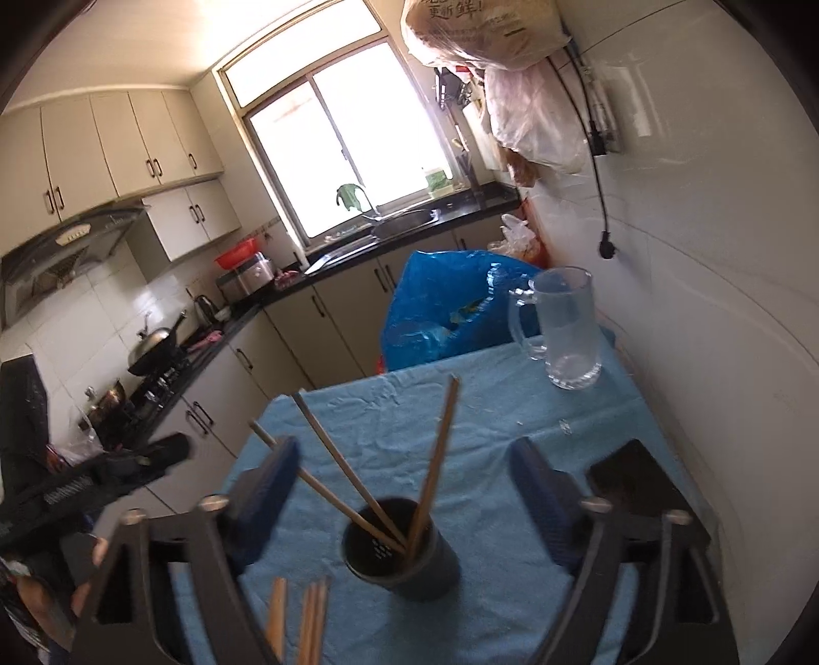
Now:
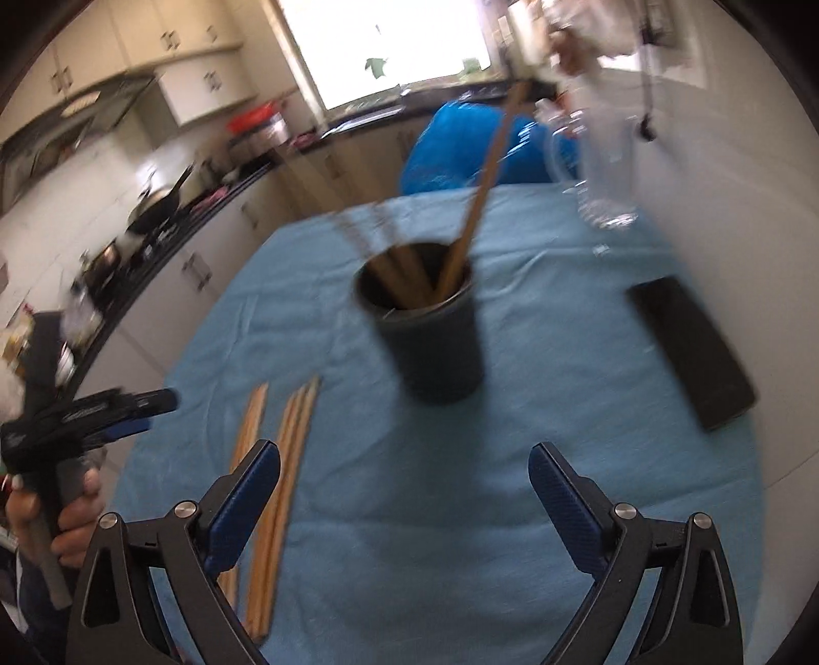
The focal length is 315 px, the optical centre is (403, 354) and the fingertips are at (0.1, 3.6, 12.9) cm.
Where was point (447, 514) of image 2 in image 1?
out of view
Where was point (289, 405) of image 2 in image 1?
[306, 596]
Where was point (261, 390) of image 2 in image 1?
[281, 582]
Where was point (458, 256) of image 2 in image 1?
[423, 515]
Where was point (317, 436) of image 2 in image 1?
[332, 623]
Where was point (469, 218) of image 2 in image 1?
[429, 477]
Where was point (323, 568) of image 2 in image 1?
out of view
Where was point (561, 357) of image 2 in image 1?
[525, 553]
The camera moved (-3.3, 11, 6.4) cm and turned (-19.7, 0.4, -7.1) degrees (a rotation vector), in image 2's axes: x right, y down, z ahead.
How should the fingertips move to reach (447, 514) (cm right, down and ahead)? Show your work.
Same point in image 1: out of view, so can't triangulate
Depth ≈ 18.7 cm
Right of the camera ≈ 2.9 cm
Down from the camera ≈ 10.6 cm
From the fingertips = (right, down, depth) − fingertips = (2.9, 10.6, 18.7) − (0.1, 3.6, 12.9) = (2.8, 7.0, 5.8) cm
Between the fingers? no
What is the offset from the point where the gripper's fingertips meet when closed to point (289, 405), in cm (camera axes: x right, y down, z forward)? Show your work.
Same point in image 1: (306, 596)
Lens distortion: too large to triangulate
Depth ≈ 28.5 cm
Right of the camera ≈ -10.9 cm
Down from the camera ≈ 4.9 cm
From the fingertips = (right, down, depth) − fingertips = (-10.9, 4.9, 28.5) − (0.1, 3.6, 12.9) = (-11.0, 1.3, 15.6) cm
Between the fingers? no
